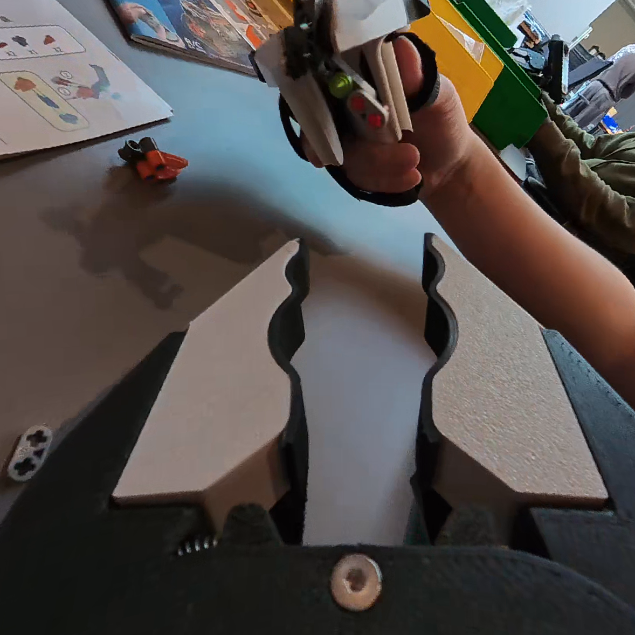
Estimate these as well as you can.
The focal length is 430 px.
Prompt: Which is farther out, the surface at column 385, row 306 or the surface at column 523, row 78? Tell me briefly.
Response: The surface at column 523, row 78, it's more distant.

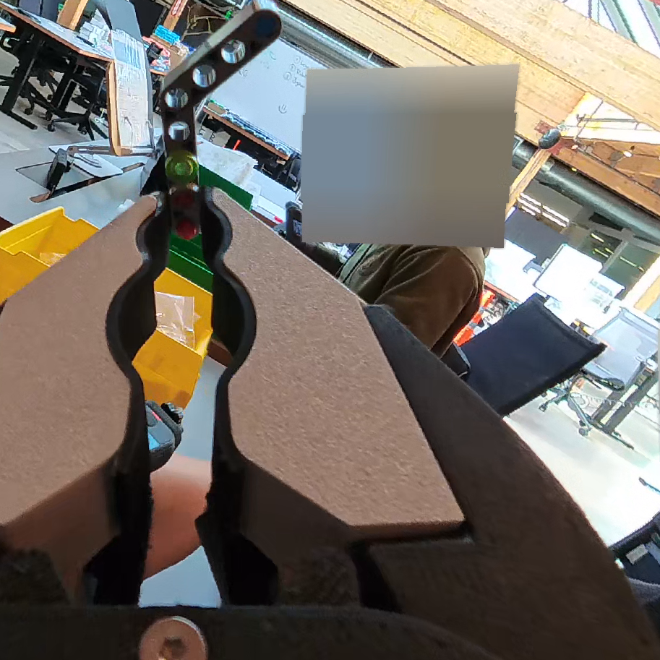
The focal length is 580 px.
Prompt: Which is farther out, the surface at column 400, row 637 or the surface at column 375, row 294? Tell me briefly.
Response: The surface at column 375, row 294, it's more distant.

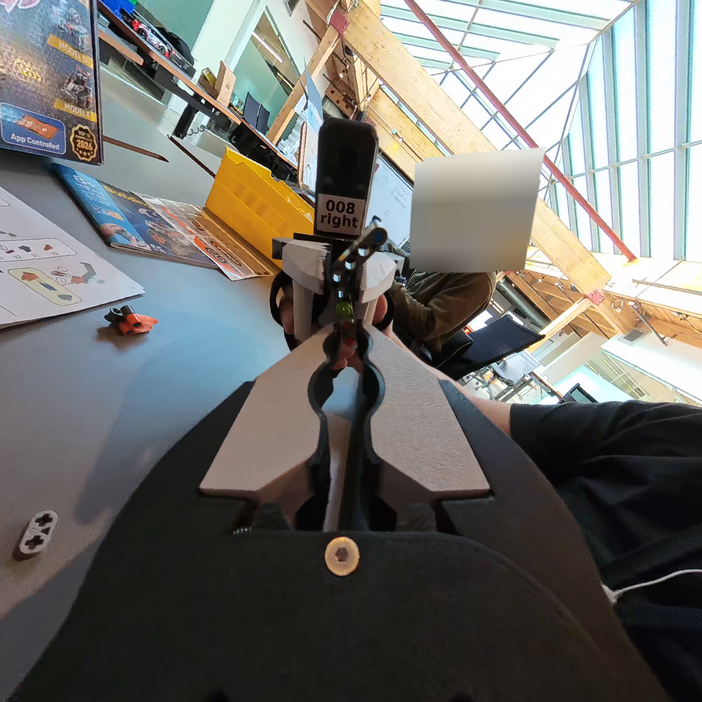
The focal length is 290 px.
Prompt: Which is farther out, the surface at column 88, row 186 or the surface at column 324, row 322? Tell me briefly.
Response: The surface at column 88, row 186, it's more distant.

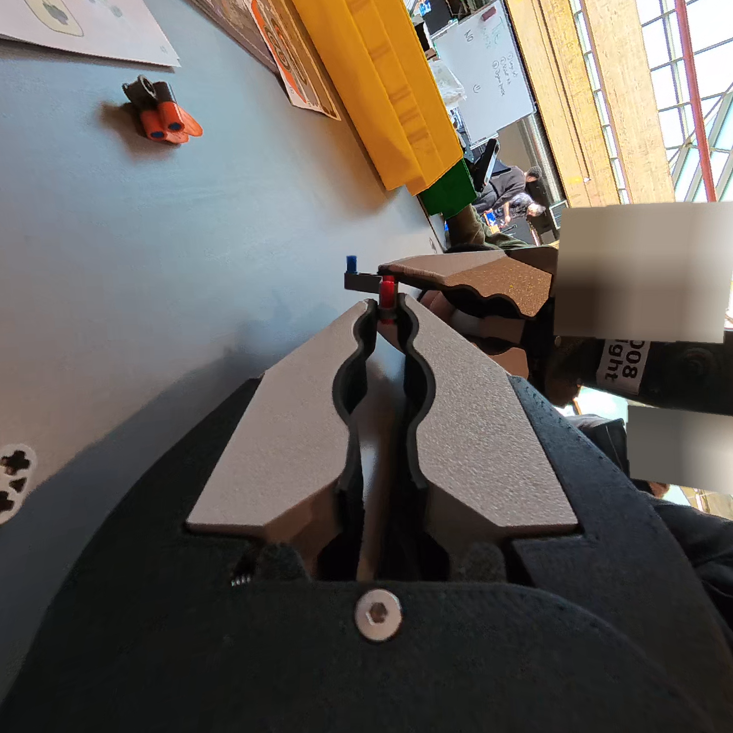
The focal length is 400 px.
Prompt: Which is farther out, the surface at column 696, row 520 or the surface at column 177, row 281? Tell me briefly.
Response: The surface at column 696, row 520, it's more distant.

